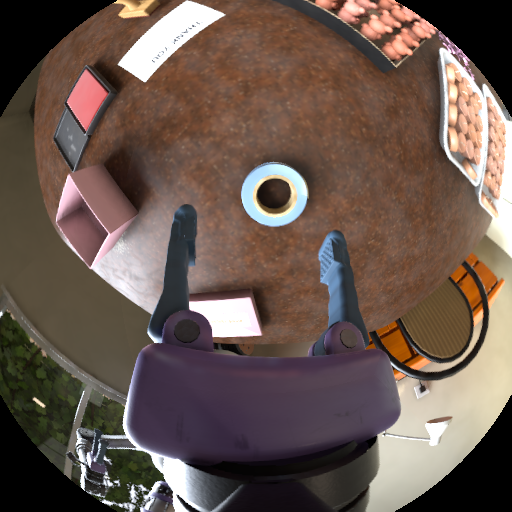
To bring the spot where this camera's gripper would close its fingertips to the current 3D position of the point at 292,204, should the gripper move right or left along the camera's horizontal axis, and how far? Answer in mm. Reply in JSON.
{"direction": "right", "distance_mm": 32}

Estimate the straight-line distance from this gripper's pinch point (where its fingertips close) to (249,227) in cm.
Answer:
7.6

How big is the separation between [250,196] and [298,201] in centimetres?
4.9

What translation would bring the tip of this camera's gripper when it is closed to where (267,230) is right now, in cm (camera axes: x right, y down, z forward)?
(0.8, -1.1, 7.5)

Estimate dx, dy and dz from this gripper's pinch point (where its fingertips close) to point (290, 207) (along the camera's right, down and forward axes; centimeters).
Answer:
(3.0, -3.0, 4.0)

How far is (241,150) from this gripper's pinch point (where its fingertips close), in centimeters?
9.5

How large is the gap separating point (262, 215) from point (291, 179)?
4.8cm

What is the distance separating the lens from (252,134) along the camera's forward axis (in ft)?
0.487

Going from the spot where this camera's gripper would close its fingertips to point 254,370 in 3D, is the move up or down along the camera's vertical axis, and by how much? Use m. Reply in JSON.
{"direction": "down", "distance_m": 0.049}

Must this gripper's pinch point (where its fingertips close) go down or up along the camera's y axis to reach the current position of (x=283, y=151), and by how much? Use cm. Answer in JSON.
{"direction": "up", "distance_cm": 8.8}

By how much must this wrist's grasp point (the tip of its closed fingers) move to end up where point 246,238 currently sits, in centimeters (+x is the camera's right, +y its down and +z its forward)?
(-1.7, -0.2, 8.2)

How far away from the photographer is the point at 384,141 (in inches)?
5.34

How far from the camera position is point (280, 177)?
0.515 feet

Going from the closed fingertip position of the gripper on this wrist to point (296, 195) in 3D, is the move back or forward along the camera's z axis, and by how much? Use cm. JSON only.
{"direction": "forward", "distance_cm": 3.2}

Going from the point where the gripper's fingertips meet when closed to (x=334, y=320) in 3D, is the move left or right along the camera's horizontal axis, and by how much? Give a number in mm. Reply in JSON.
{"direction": "right", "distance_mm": 36}

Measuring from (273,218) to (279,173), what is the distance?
48 millimetres

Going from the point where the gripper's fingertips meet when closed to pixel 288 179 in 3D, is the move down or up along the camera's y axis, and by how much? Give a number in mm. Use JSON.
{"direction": "up", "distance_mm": 55}

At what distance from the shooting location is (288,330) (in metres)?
0.327

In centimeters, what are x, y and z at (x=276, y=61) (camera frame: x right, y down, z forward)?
(2.1, -19.9, 9.8)

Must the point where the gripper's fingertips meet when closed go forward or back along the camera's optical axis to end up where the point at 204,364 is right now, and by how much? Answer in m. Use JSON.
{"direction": "back", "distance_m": 0.097}
